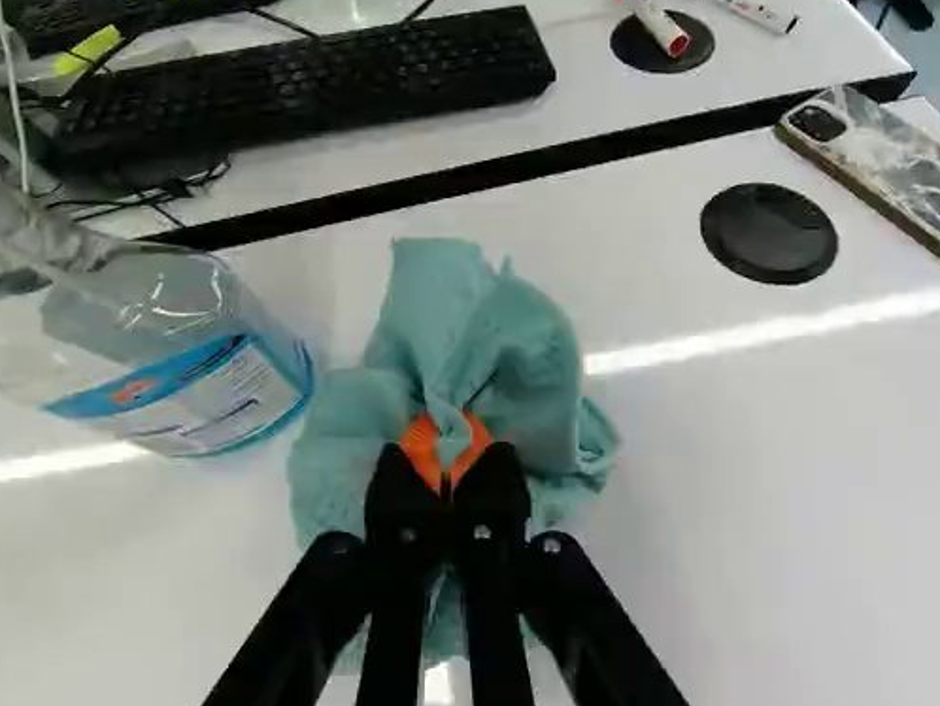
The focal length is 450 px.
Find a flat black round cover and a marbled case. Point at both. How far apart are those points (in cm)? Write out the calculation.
Flat black round cover: pixel (769, 235), depth ~ 32.0 cm
Marbled case: pixel (899, 170), depth ~ 32.4 cm
Gap across the image ~ 11.5 cm
Depth gap = 32.4 - 32.0 = 0.4 cm
Straight-line distance = sqrt(gap across the image**2 + depth gap**2) = sqrt(11.5**2 + 0.4**2) = 11.5 cm
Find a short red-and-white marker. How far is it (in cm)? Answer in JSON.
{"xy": [646, 14], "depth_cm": 40.3}
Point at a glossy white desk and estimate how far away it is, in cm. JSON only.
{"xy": [803, 544], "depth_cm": 24.2}
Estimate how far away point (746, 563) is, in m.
0.24
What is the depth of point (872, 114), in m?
0.35
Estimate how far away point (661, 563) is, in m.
0.24
